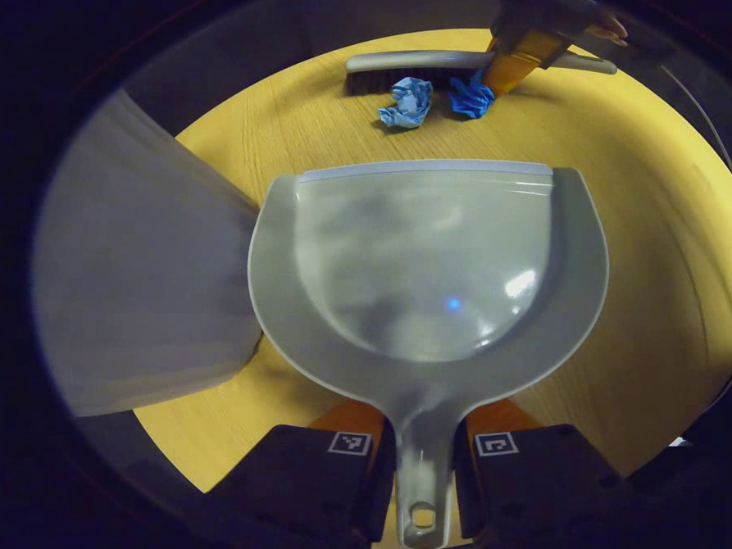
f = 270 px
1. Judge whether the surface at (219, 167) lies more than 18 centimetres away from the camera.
yes
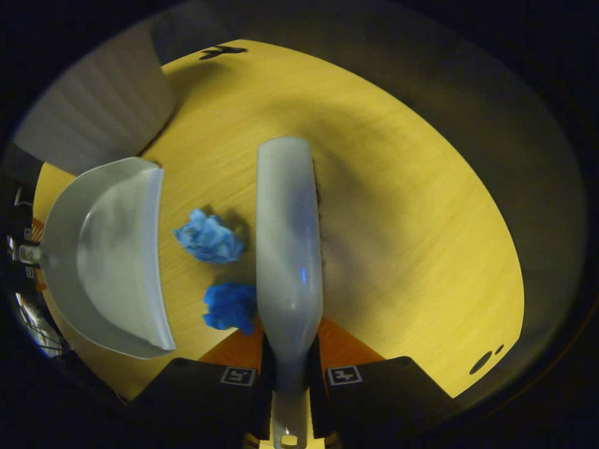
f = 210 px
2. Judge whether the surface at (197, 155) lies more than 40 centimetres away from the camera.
no
